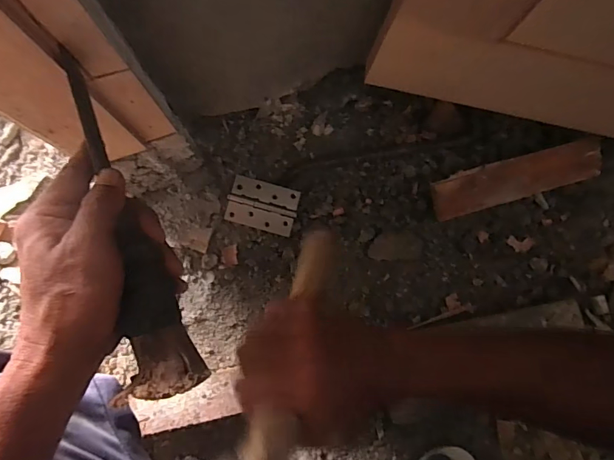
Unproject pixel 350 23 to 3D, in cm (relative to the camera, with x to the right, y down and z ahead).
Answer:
(5.5, -26.0, 52.9)

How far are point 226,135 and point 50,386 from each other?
0.443 m

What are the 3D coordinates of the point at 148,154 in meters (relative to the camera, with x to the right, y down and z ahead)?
(-0.186, -0.089, 0.507)

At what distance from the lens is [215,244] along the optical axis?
0.623m

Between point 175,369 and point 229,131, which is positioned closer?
point 175,369

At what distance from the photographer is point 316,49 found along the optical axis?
55.1 cm

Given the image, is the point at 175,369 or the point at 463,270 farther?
the point at 463,270

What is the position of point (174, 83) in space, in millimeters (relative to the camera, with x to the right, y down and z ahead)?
(-143, -159, 466)

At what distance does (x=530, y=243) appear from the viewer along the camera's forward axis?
0.655 meters

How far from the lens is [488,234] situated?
0.663 metres

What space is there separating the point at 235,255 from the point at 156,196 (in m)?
0.143

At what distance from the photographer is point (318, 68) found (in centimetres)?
57.2

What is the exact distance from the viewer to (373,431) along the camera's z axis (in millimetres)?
606

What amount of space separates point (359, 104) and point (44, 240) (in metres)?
0.509

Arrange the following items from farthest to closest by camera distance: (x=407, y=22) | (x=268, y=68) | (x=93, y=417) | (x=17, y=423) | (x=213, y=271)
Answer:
(x=213, y=271) > (x=268, y=68) > (x=407, y=22) > (x=93, y=417) > (x=17, y=423)

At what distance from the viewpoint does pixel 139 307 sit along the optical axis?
0.947 feet

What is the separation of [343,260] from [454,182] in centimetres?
20.1

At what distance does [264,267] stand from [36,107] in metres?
0.360

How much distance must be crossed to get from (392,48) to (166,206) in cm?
37.2

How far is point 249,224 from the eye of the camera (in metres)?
0.629

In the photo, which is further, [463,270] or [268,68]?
[463,270]

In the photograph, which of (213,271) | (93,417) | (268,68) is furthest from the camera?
(213,271)

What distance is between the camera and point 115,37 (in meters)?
0.337
